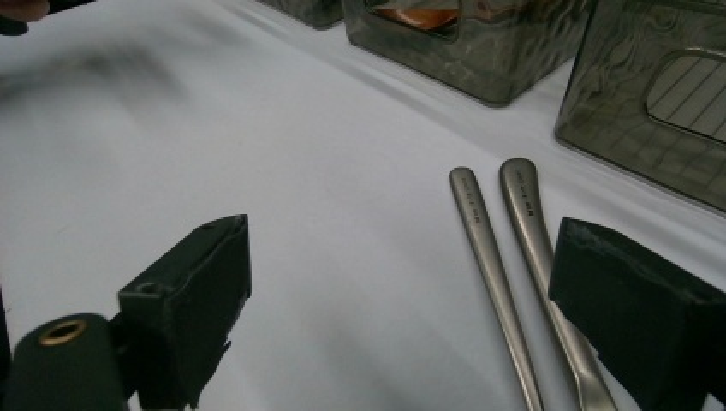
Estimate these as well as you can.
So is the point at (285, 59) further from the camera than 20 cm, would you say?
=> Yes.
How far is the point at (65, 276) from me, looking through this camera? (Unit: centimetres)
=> 18.1 cm.
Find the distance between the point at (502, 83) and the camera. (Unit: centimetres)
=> 21.1 cm.
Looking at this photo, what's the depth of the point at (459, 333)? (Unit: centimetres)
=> 13.9 cm.
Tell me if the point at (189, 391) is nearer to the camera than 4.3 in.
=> Yes.
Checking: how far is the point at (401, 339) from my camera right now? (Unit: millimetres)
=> 140 mm.
